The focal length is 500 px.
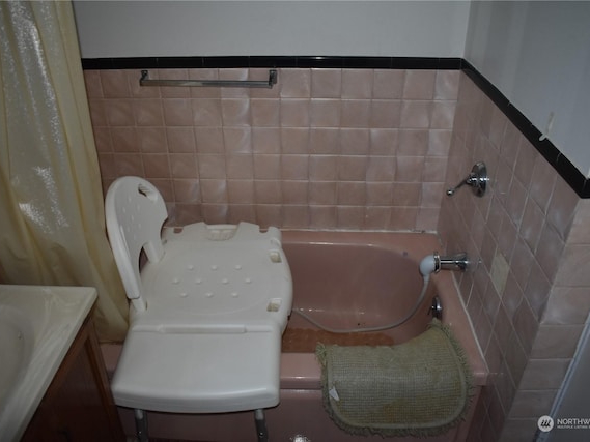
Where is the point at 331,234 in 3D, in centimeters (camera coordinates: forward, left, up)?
(184, -13, -5)

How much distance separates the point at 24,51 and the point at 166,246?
79 centimetres

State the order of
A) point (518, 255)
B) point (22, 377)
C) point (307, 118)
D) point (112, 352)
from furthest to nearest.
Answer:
1. point (307, 118)
2. point (112, 352)
3. point (518, 255)
4. point (22, 377)

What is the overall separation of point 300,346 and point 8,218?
1061 mm

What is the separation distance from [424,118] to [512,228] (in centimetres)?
59

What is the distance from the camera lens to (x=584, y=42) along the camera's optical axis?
0.86 m

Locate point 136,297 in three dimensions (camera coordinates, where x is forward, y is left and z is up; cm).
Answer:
(130, 41, -20)

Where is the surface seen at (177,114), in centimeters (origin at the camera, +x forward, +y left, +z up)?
(163, 38, 35)

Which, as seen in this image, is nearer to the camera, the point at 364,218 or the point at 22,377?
the point at 22,377

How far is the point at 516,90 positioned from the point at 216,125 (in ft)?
2.99

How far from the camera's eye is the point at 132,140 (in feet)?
5.52

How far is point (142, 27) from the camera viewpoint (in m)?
1.49

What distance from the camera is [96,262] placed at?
3.98 feet

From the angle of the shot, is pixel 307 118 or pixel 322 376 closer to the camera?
pixel 322 376

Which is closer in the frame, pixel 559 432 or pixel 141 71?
pixel 559 432

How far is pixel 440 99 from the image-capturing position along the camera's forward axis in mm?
1597

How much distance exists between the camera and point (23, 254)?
110 centimetres

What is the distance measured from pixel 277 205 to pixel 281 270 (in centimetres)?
36

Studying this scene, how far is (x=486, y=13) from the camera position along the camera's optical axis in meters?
1.33

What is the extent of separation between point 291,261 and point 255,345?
2.06ft

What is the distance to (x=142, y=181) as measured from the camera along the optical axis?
148cm

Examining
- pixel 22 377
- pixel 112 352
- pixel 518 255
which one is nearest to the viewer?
pixel 22 377

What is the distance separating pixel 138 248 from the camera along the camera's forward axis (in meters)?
1.40
